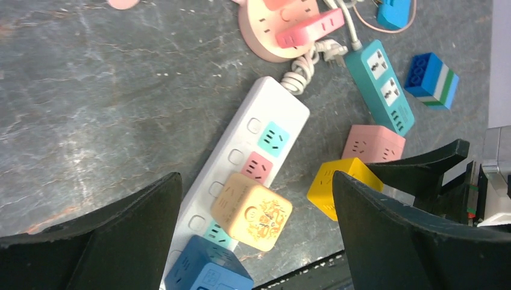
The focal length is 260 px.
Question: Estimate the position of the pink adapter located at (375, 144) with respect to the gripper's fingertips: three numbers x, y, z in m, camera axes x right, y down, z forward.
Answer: 0.161, -0.020, 0.208

